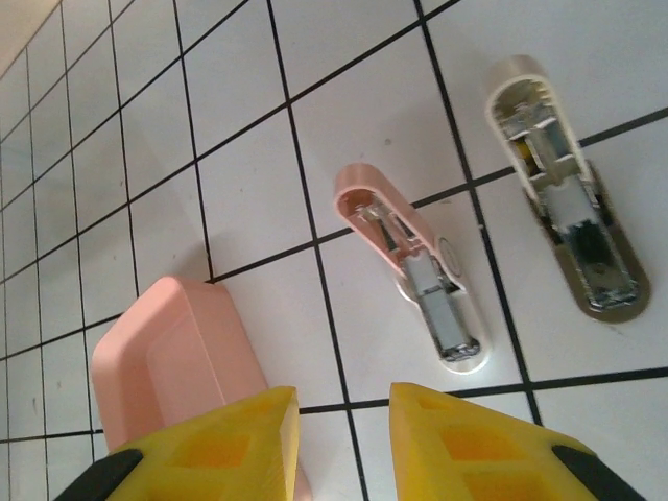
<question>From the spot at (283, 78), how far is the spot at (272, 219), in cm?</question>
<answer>I'd say 9.8 centimetres.</answer>
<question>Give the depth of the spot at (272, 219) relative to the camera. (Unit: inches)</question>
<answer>11.1 inches, roughly.</answer>
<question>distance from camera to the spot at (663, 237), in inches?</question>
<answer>Its depth is about 6.5 inches.</answer>
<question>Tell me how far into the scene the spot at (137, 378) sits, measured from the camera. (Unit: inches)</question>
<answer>13.2 inches, roughly.</answer>
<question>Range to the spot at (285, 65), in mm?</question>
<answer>Looks like 286 millimetres.</answer>
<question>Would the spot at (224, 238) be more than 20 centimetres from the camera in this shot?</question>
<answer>Yes</answer>
